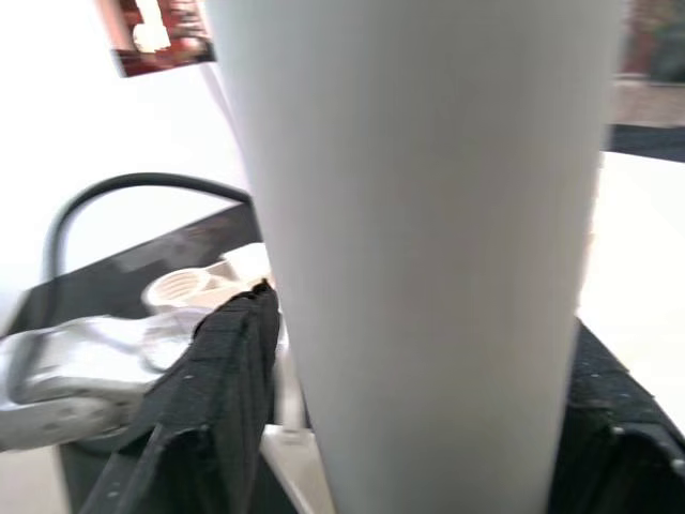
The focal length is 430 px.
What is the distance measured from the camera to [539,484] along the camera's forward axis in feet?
0.20

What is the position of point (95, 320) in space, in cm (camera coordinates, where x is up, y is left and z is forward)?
(-3.7, 13.2, 22.6)

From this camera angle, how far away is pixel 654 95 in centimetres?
91.7

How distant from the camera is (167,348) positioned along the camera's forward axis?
220mm

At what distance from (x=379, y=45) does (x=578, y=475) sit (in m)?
0.06

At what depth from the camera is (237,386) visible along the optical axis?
0.223 ft

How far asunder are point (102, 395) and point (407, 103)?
0.22 metres

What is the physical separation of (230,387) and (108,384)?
17.1cm

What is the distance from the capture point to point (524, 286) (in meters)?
0.05

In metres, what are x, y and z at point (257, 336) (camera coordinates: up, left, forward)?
(-0.016, 0.017, 0.082)

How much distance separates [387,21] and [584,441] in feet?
0.19

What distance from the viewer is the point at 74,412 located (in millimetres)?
200

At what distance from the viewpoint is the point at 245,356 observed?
0.240 feet

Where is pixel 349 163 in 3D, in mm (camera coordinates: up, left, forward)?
(8, 0, 41)

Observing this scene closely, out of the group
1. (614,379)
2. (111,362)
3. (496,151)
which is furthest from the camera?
(111,362)

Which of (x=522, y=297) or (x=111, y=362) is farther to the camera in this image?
(x=111, y=362)

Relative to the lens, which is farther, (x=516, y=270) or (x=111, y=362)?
(x=111, y=362)

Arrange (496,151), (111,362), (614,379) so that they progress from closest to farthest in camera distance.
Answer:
(496,151) < (614,379) < (111,362)

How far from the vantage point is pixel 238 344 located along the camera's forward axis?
7.3 cm

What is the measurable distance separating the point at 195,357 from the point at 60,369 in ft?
0.58

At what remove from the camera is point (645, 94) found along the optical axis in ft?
3.04
